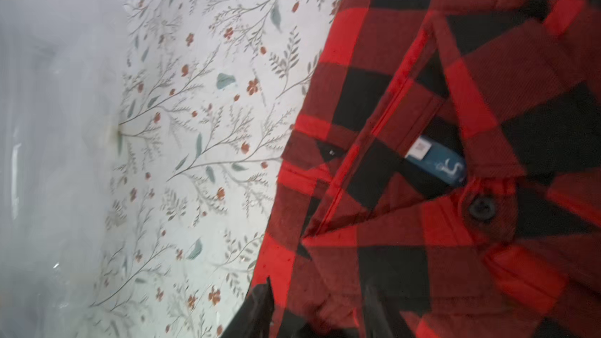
With 8 cm more along my pointing direction, would I still be short of the plaid shirt @ <496, 103>? -> No.
Give the lateral move that would center the gripper on the plaid shirt @ <496, 103>. Give it in centimetres. Number only. Count right as positive. -> 9.3
If I want the jaws centered on the plaid shirt @ <496, 103> vertically in the wrist view, how far up or down do I go, in centimetres? Number only. Use signs: + is down. -> -5.9
